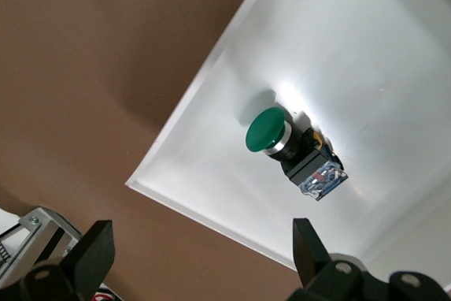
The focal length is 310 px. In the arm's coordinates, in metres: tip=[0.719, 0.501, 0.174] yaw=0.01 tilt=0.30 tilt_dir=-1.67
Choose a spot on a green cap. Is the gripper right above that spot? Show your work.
Green cap: at (265, 131)
Spot straight below the gripper: (212, 137)
Offset right in the image ≈ 0.040 m
Offset up in the image ≈ 0.021 m
Image right, in the arm's axes = (cos(yaw), sin(yaw)) = (cos(0.01), sin(0.01)) = (1.000, 0.010)
Image up, in the arm's axes = (-sin(yaw), cos(yaw)) = (-0.010, 1.000)
Move = offset right · image right + offset up · image up = 0.040 · (1.000, 0.010) + 0.021 · (-0.010, 1.000) = (0.040, 0.021) m
New position = tip + move = (0.719, 0.501) + (0.040, 0.021) = (0.759, 0.522) m
Length of the move = √(0.040² + 0.021²) = 0.045 m
Lined up (within 0.02 m)? 0.045 ≥ 0.02, so no
